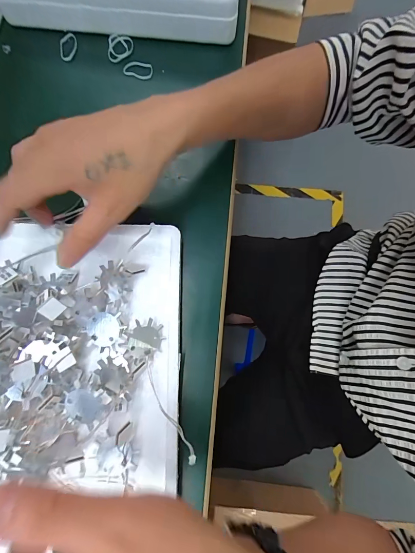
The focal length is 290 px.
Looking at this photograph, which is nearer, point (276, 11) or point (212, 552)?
point (212, 552)

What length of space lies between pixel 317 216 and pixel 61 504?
1.173 m

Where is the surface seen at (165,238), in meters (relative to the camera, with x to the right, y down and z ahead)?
(-0.040, -0.037, 0.279)

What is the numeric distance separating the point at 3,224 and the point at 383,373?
0.353 m

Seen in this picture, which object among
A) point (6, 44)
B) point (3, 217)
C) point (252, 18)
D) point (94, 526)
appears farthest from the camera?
point (252, 18)

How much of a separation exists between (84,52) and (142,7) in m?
0.084

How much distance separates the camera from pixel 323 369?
0.406 m

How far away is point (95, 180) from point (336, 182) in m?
1.092

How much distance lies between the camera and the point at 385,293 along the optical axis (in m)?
0.314

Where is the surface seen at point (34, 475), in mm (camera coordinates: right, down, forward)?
(-128, 147, 215)

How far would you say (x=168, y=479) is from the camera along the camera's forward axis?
24.3cm

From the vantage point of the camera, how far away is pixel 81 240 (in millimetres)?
218

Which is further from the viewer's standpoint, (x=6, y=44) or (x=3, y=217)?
(x=6, y=44)

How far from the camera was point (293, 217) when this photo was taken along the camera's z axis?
1.143m

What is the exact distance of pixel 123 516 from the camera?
130 millimetres

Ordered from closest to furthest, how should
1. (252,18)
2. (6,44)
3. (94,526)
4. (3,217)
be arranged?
1. (94,526)
2. (3,217)
3. (6,44)
4. (252,18)

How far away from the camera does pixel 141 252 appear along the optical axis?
28.3 cm

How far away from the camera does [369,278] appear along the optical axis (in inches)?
14.23

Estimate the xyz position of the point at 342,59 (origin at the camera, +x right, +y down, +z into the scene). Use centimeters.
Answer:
(12.4, -20.0, 26.9)

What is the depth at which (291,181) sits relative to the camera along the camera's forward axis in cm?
109.6

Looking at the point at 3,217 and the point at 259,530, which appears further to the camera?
the point at 3,217

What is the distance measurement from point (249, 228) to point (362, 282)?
81.2 centimetres

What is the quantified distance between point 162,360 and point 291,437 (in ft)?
1.077
